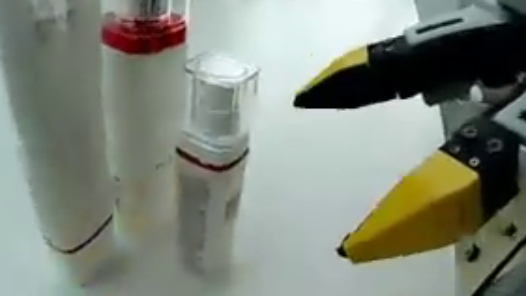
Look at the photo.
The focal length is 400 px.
What's the bottle at [212, 150]'s width (centimeters)? Answer: That'd be about 3.1 cm.
Estimate how far from the lens the bottle at [212, 150] is. Report lengths in centimeters. Answer: About 16.9 cm.
